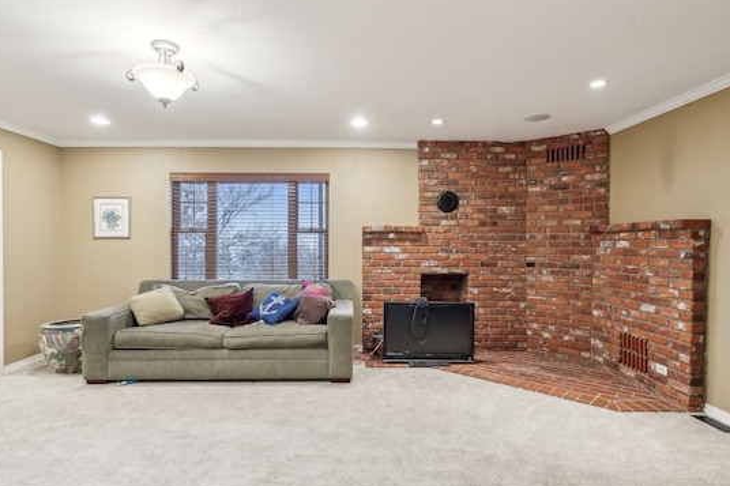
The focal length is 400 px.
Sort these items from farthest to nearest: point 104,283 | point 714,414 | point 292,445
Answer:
point 104,283 → point 714,414 → point 292,445

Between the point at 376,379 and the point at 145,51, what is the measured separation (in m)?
3.11

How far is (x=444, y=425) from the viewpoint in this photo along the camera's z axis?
2.71 metres

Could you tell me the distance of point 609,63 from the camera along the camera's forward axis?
2.78m

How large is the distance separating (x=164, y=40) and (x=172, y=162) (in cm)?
255

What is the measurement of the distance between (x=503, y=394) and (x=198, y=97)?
353 centimetres

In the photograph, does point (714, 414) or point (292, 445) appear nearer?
point (292, 445)

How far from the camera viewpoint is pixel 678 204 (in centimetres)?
337

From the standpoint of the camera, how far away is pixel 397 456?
2.28 meters

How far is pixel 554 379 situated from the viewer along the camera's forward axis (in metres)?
3.64

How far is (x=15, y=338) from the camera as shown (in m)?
4.04

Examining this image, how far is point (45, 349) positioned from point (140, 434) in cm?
207

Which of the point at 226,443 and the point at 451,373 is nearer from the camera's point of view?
the point at 226,443

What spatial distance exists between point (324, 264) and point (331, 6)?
3082 millimetres

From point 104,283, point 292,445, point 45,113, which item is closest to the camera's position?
point 292,445

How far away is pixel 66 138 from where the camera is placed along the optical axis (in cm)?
458

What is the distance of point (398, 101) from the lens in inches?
137

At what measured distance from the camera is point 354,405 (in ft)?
10.1

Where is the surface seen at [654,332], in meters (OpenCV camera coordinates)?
(2.46, 0.77, 3.41)

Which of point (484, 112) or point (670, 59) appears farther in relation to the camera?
point (484, 112)

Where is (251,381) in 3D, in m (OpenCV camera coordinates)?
(-1.03, 1.26, 3.57)

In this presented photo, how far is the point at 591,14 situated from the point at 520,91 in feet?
3.56

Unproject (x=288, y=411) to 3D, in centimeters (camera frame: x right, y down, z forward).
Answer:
(-57, 126, 293)
